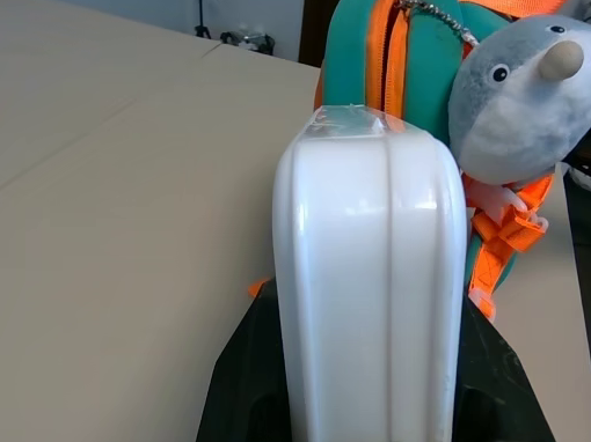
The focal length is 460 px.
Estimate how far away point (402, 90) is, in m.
0.23
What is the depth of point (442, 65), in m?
0.23
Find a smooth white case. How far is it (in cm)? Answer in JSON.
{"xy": [370, 207], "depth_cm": 6.5}
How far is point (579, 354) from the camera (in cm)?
39.3
